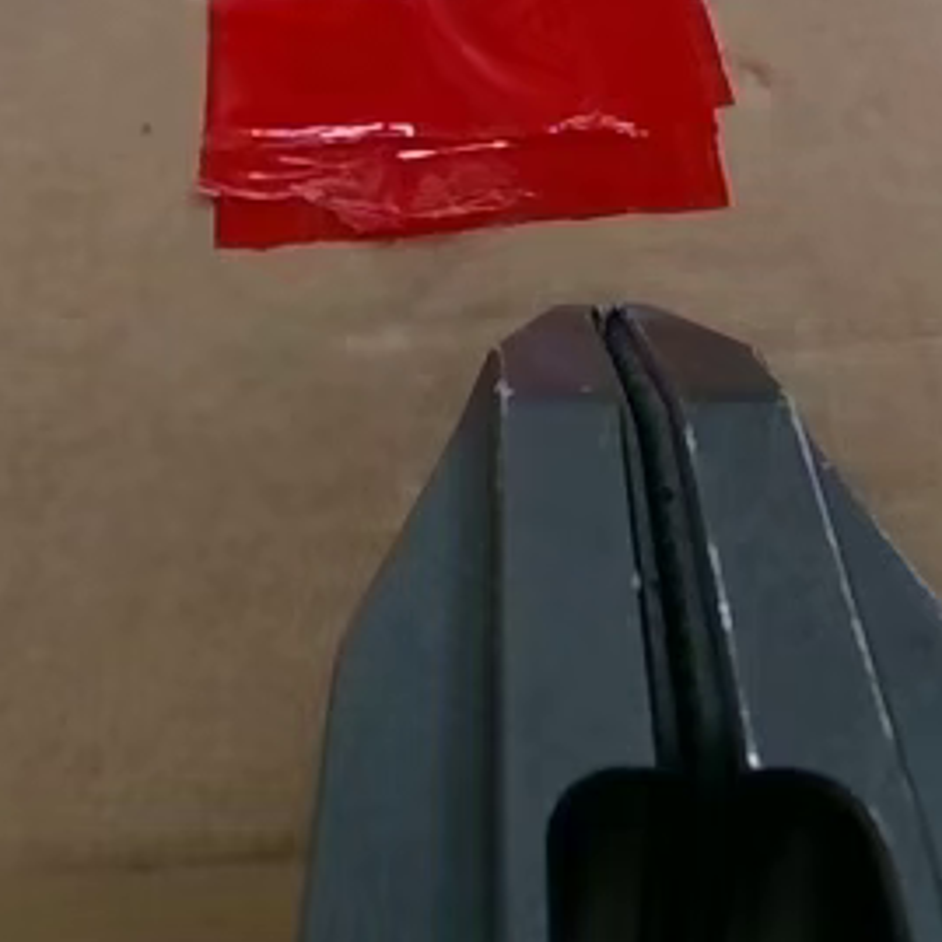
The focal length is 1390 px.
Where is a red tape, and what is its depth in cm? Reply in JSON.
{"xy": [463, 71], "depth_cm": 12.3}
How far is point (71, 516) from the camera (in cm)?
9.7
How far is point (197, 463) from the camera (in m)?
0.10
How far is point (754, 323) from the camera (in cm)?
10.7
